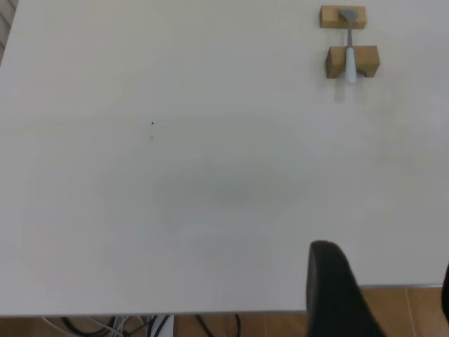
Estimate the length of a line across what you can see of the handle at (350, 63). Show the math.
Real size ≈ 4.9 cm
Endpoints: (350, 48), (350, 84)
Apparent size = 84 - 48 = 36 px
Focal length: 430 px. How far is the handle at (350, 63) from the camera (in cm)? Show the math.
Depth = focal length · real size / apparent size = 430 · 4.9 / 36 = 58.5 cm
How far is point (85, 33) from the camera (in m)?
0.62
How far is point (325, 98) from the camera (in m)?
0.57
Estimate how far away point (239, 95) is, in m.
0.57
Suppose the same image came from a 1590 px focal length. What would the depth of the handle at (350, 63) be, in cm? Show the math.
Depth = focal length · real size / apparent size = 1590 · 4.9 / 36 = 216.4 cm
